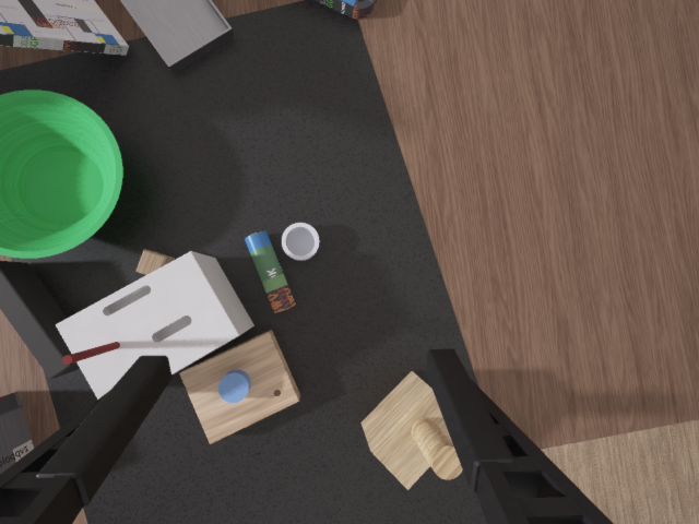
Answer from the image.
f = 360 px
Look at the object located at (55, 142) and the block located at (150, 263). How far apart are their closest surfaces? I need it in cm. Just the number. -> 3.2
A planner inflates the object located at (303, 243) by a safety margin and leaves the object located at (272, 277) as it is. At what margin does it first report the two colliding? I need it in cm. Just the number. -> 0.8
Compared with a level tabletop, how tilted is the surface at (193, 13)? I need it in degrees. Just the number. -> 0
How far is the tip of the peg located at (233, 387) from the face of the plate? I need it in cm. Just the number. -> 1.1
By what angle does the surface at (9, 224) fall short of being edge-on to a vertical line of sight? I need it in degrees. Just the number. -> 39
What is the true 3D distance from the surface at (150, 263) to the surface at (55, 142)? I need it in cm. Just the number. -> 12.4
